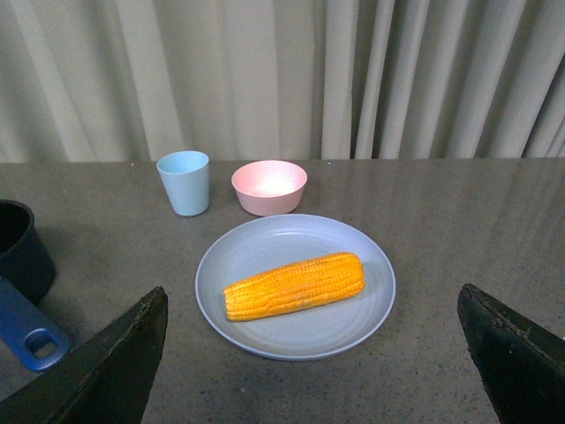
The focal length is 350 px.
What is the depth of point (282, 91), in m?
0.64
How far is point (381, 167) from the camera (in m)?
0.69
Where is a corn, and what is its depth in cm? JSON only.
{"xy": [293, 284], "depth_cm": 36.2}
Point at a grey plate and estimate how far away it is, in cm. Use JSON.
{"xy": [291, 234], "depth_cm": 49.0}
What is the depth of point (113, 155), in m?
0.71
